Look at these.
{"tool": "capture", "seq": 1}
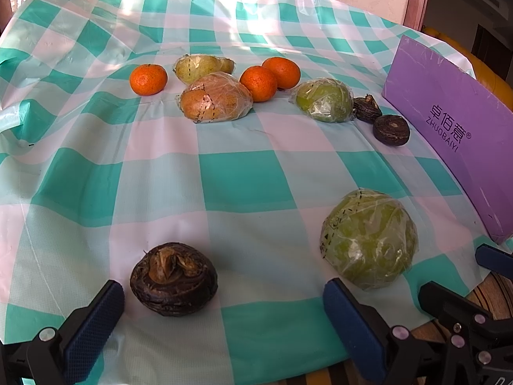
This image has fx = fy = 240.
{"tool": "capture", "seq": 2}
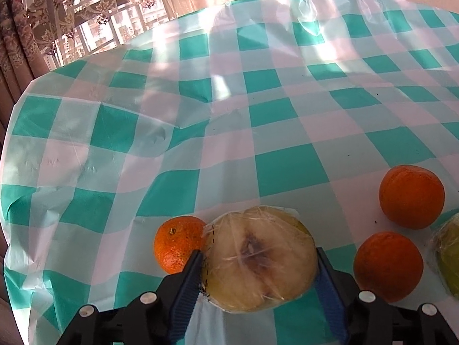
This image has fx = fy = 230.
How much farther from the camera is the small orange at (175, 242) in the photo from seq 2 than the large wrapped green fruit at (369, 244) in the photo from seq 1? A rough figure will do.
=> 2 cm
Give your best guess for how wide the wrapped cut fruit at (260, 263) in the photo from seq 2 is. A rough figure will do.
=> 6 cm
